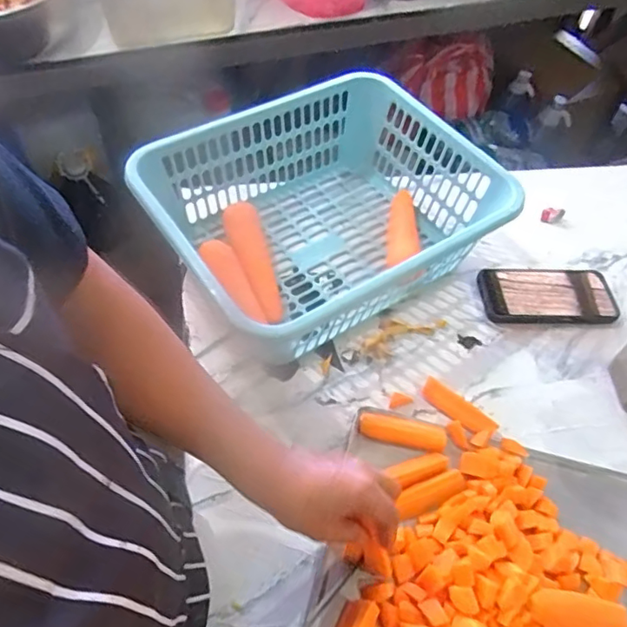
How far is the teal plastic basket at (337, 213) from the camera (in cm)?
68.3
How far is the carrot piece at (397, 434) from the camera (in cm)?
58.8
